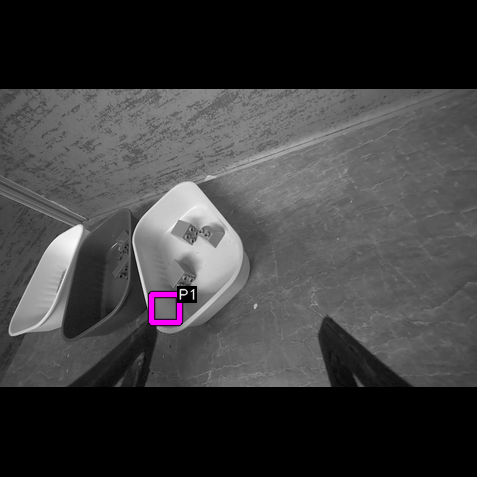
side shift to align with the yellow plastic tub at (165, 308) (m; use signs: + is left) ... 0.11
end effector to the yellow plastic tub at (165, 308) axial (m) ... 0.12
